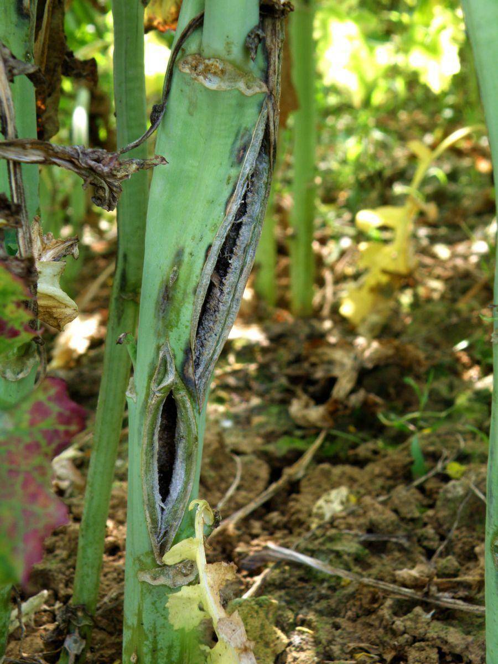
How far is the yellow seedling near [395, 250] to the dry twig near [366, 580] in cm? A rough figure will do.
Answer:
20
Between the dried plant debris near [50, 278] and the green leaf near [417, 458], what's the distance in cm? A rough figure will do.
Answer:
16
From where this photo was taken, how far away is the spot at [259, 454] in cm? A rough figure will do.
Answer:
37
